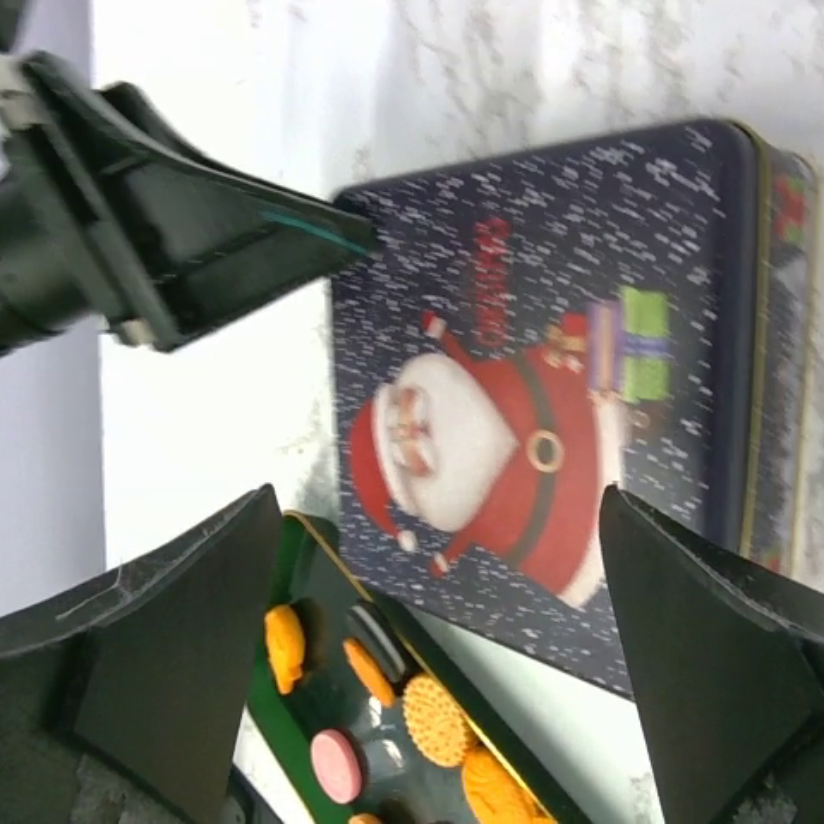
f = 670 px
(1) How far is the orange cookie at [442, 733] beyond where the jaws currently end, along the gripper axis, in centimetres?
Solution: 1.5 cm in the pointing direction.
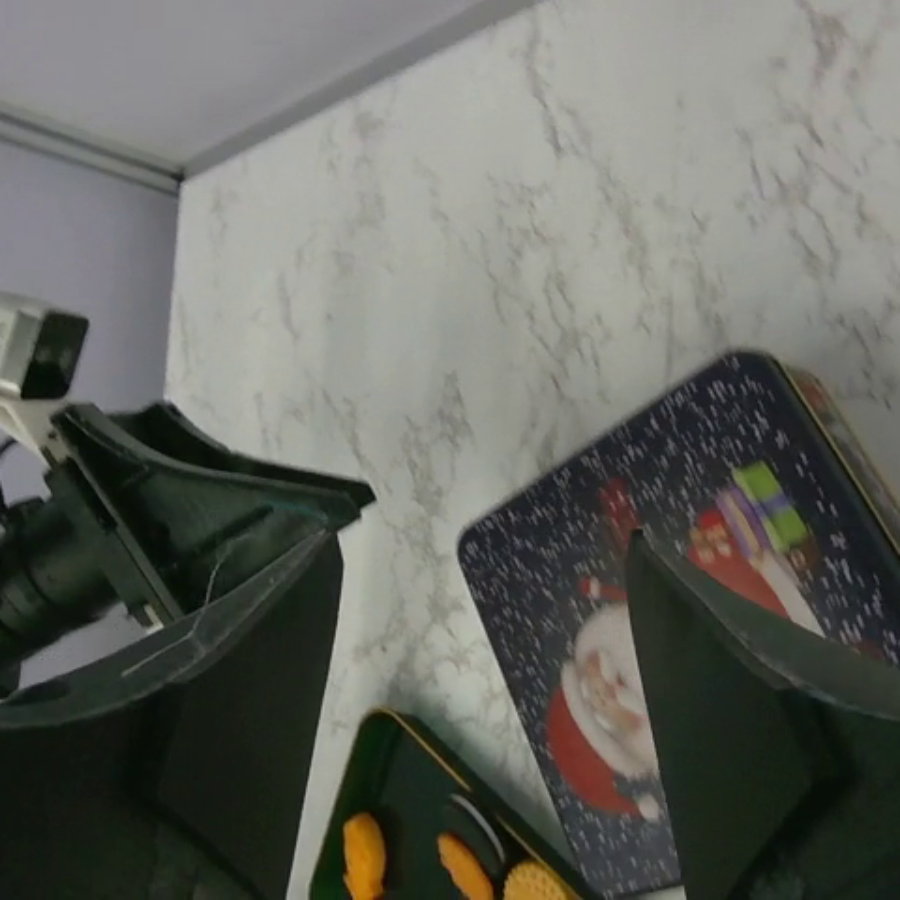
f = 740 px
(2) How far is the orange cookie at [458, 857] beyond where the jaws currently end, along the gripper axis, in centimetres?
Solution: 0.9 cm in the pointing direction.
